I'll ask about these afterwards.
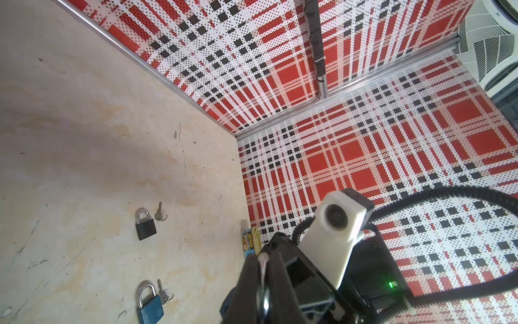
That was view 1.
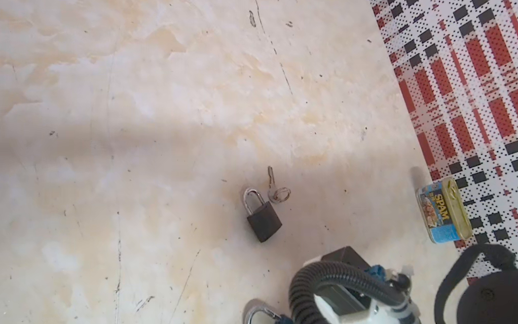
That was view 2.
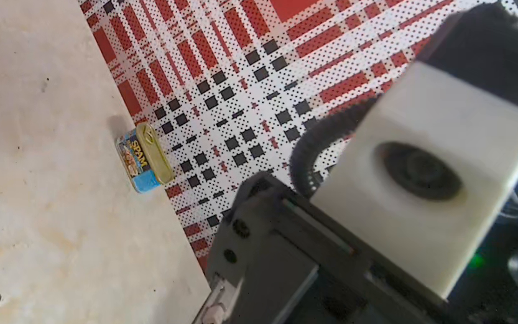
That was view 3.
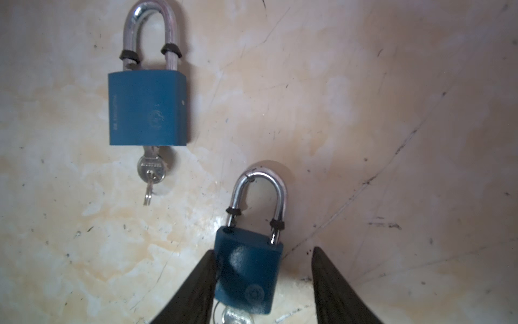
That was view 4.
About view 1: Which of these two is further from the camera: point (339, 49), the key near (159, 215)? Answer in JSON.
{"result": "point (339, 49)"}
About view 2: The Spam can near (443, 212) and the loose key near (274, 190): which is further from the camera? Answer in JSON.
{"result": "Spam can"}
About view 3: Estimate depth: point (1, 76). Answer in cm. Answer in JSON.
{"result_cm": 46.5}
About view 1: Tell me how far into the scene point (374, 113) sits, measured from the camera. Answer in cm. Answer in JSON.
{"result_cm": 73.8}
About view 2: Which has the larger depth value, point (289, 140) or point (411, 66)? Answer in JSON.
{"result": "point (411, 66)"}
